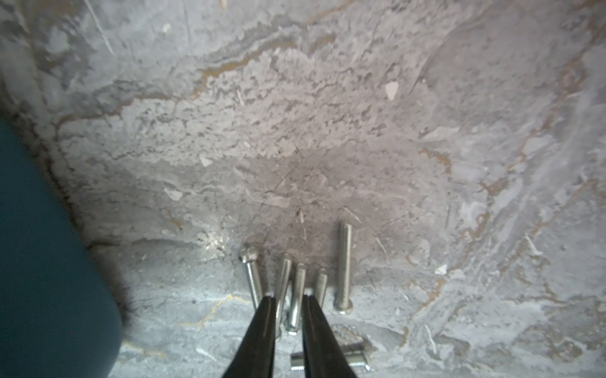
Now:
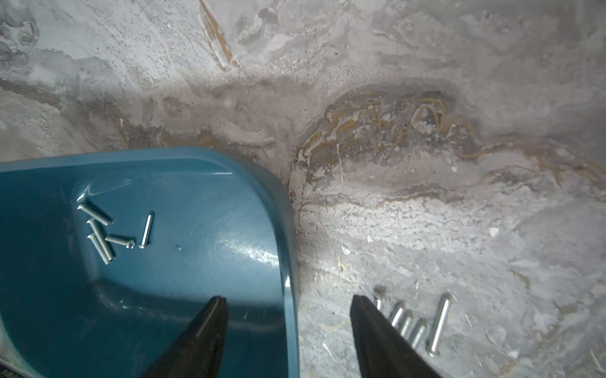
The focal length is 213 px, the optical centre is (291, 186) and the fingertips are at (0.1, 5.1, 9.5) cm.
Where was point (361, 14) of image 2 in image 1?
out of view
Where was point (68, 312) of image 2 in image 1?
out of view
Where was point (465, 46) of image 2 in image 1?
out of view
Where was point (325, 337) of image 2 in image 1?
[196, 339]
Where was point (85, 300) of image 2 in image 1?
out of view
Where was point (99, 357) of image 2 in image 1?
out of view
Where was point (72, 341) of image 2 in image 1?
out of view
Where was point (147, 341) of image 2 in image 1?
out of view
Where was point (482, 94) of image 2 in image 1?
out of view
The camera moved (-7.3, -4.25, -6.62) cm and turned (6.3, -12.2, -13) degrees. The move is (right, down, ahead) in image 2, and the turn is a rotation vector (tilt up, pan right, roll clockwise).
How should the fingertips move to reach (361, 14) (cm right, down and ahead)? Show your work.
Match in image 1: out of view, so can't triangulate
Estimated depth: about 13.7 cm
Right of the camera: about 4.6 cm
Down from the camera: about -10.4 cm
Offset = (right, down, depth) - fingertips = (4.6, -10.4, 13.7) - (0.1, 5.1, 9.5) = (4.5, -15.5, 4.2) cm
Between the fingers? no
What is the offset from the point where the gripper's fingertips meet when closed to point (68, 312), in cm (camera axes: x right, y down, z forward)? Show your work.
Match in image 1: out of view, so can't triangulate
Estimated depth: about 20.5 cm
Right of the camera: about -21.5 cm
Down from the camera: about 11.5 cm
Offset = (right, down, depth) - fingertips = (-21.5, 11.5, 20.5) - (0.1, 5.1, 9.5) = (-21.6, 6.4, 11.0) cm
Between the fingers? no
